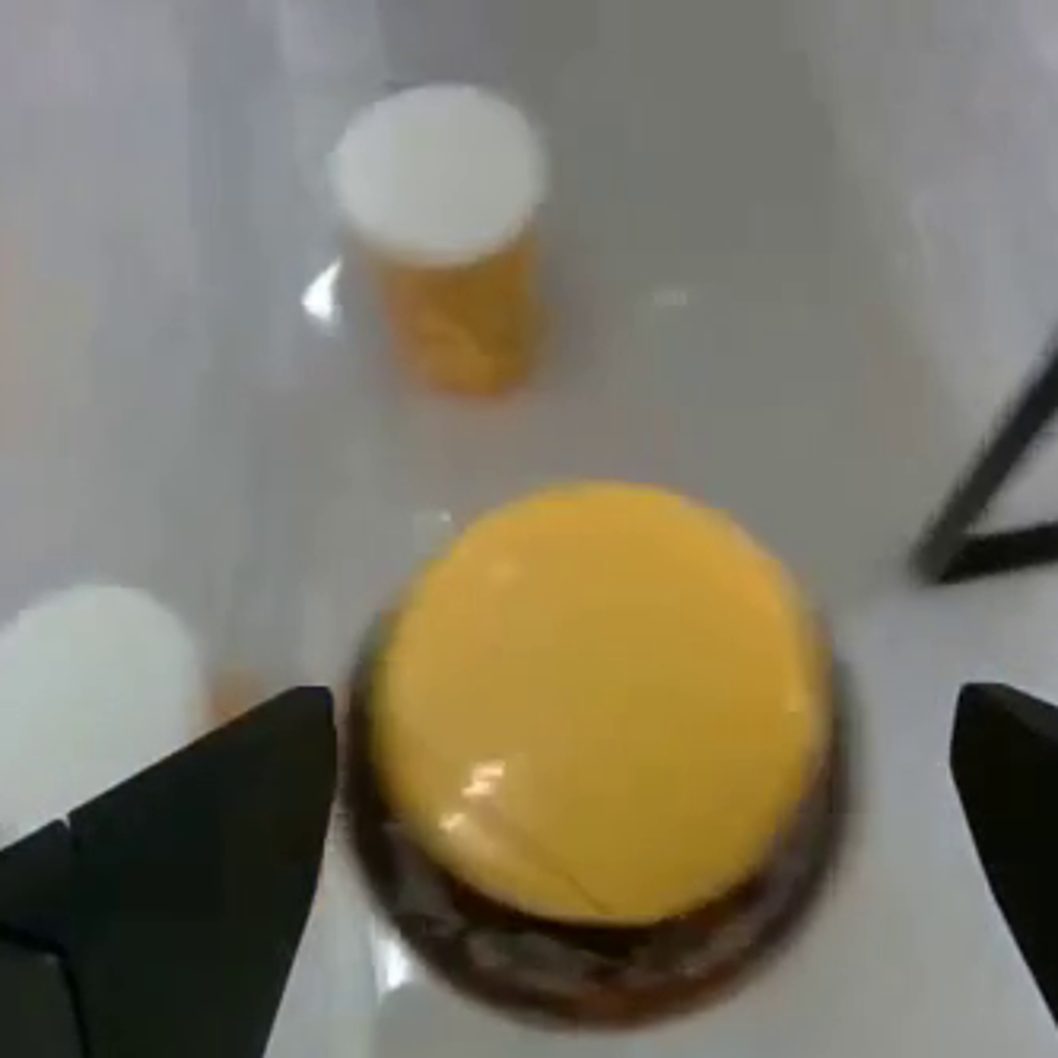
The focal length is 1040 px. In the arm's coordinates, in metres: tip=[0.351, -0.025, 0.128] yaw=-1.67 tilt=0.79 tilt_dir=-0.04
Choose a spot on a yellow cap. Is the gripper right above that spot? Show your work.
Yellow cap: pixel (595, 738)
Where the gripper would land: (668, 753)
Error right in the picture ≈ -0.008 m
Error up in the picture ≈ 0.001 m
Picture right, in the arm's axes = (cos(yaw), sin(yaw)) = (cos(-1.67), sin(-1.67)) = (-0.099, -0.995)
Picture up, in the arm's axes = (-sin(yaw), cos(yaw)) = (0.995, -0.099)
Move = error right × picture right + error up × picture up = -0.008 × (-0.099, -0.995) + 0.001 × (0.995, -0.099) = (0.002, 0.008) m
Target = tip + move = (0.351, -0.025) + (0.002, 0.008) = (0.353, -0.017) m
Distance to move = √(0.002² + 0.008²) = 0.008 m
Lined up (within 0.02 m)? 0.008 < 0.02, so yes
